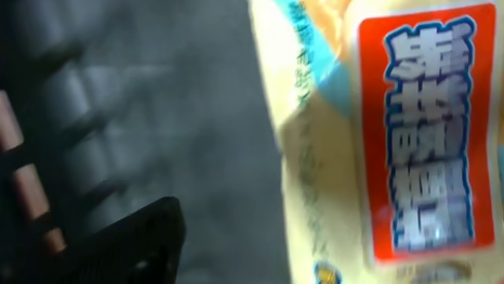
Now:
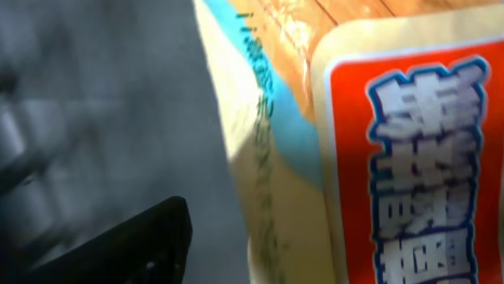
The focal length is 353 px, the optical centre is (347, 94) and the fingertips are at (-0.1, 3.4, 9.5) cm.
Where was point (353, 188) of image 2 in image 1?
[372, 121]
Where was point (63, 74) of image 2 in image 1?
[123, 43]
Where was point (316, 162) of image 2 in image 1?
[345, 95]
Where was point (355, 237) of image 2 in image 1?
[373, 162]
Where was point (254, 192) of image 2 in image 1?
[295, 124]
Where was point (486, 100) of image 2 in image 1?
[474, 51]
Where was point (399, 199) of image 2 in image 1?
[408, 131]
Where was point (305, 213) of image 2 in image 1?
[336, 138]
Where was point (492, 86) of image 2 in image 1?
[478, 39]
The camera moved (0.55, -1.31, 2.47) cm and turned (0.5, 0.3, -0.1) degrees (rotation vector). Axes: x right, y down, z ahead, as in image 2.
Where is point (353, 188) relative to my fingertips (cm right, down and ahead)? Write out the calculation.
In image 1: (372, 121)
Lens distortion: small
Without the rotation = (372, 121) rotated by (-0.5, -0.3, 0.1) degrees = (370, 124)
Shift in y = 124 - 188 = -64 px
Pixels from centre = 124 - 94 = 30 px
Depth = (focal length * move down - pixels from centre * move ahead) / shift = (353 * (-1.31) - 30 * 2.47) / (-64) = (-462.43 - 74.1) / (-64) = -536.53 / (-64) = 8.4 cm
Right of the camera = (x - centre x) * depth / focal length = (353 - 347) * 8.4 / 353 = 0.1 cm
Down from the camera = (y - centre y) * depth / focal length = (188 - 94) * 8.4 / 353 = 2.2 cm
Offset = (right, down, depth) - fingertips = (0.1, 2.2, 8.4) - (-0.1, 3.4, 9.5) = (0.2, -1.2, -1.1) cm
If I closed now, would that point be between the fingertips? maybe
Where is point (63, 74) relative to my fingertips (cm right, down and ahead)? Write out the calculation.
In image 1: (123, 43)
Lens distortion: small
Without the rotation = (123, 43) rotated by (-0.5, -0.3, 0.1) degrees = (121, 46)
Shift in x = 121 - 63 = 58 px
Pixels from centre = 121 - 347 = -226 px
Depth = (focal length * move right - pixels from centre * move ahead) / shift = (353 * 0.55 - (-226) * 2.47) / 58 = (194.15 - (-558.22)) / 58 = 752.37 / 58 = 13.0 cm
Right of the camera = (x - centre x) * depth / focal length = (63 - 347) * 13.0 / 353 = -10.5 cm
Down from the camera = (y - centre y) * depth / focal length = (74 - 94) * 13.0 / 353 = -0.7 cm
Offset = (right, down, depth) - fingertips = (-10.5, -0.7, 13.0) - (-0.1, 3.4, 9.5) = (-10.4, -4.1, 3.5) cm
If I closed now, would that point be between the fingertips? no
